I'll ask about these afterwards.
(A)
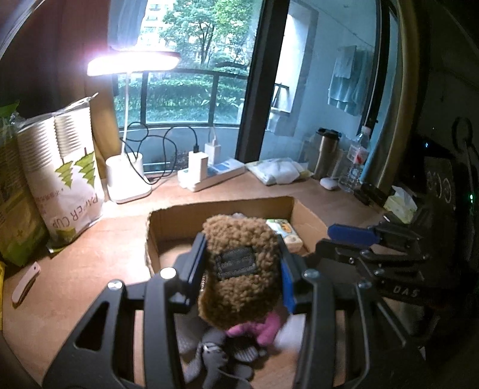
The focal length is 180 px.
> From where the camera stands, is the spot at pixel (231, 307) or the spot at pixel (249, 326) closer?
spot at pixel (231, 307)
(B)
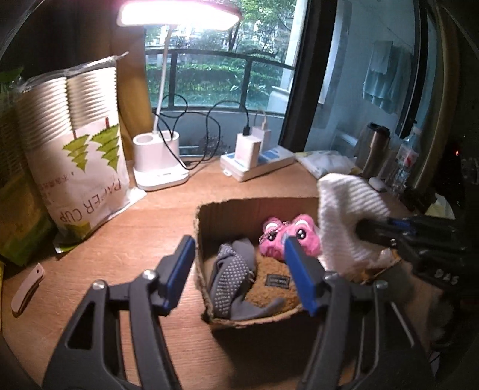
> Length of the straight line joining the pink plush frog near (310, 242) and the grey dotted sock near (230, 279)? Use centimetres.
9.8
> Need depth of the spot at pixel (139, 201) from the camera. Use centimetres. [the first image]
35.8
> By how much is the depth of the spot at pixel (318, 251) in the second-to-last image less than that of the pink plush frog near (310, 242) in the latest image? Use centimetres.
3.7
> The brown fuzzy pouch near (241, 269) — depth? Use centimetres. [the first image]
9.5
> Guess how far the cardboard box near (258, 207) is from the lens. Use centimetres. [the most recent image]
21.6
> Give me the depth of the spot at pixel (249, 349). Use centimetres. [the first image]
15.1
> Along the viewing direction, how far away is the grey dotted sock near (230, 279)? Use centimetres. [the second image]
15.5
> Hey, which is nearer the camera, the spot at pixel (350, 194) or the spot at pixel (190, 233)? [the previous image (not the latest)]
spot at pixel (190, 233)
